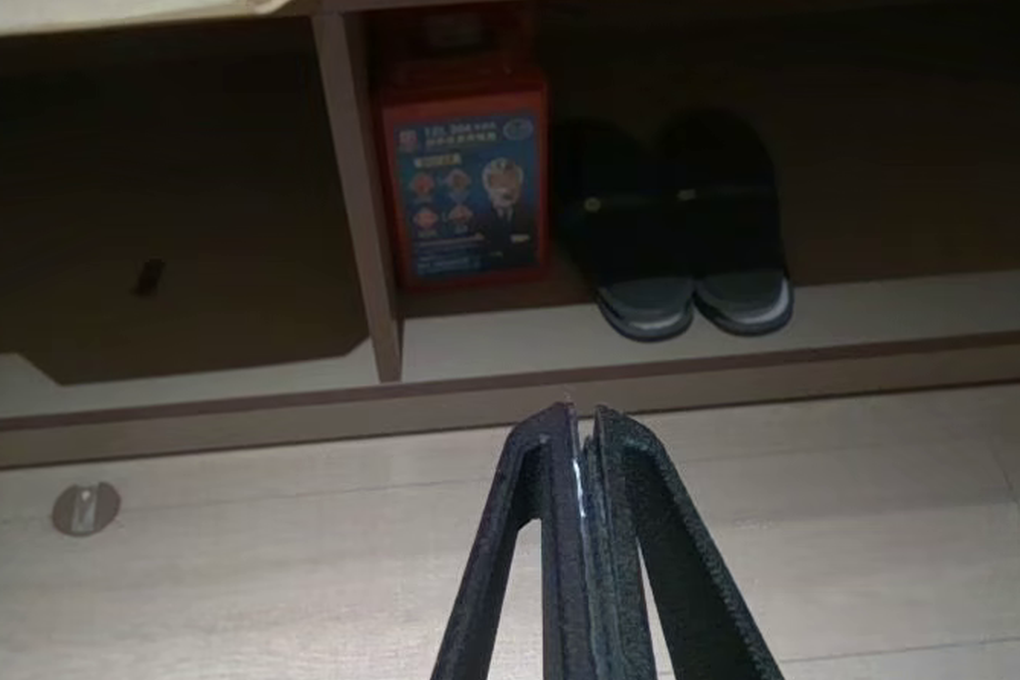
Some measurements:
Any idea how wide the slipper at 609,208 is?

around 4.2 in

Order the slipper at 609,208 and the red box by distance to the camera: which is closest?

the red box

